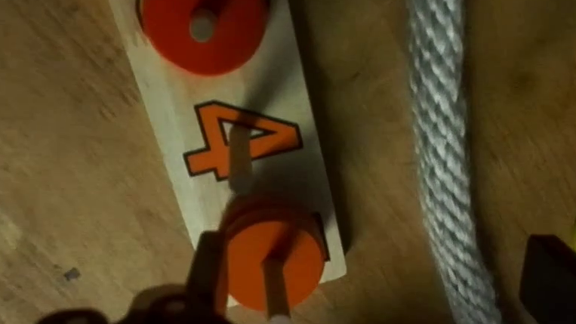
Need depth of the wooden peg board at 171,108 from the camera.
[A] 7 inches
[B] 13 inches
[A] 7 inches
Along the viewing direction, how far away is the spot at pixel 503,210?
[A] 9 inches
[B] 23 inches
[C] 14 inches
[D] 37 inches
[A] 9 inches
Which object has the greater depth, the spot at pixel 527,101 or the spot at pixel 205,100?
[A] the spot at pixel 527,101
[B] the spot at pixel 205,100
[A] the spot at pixel 527,101
What's the depth of the spot at pixel 112,175 in this frame?
[A] 8 inches
[B] 4 inches
[A] 8 inches
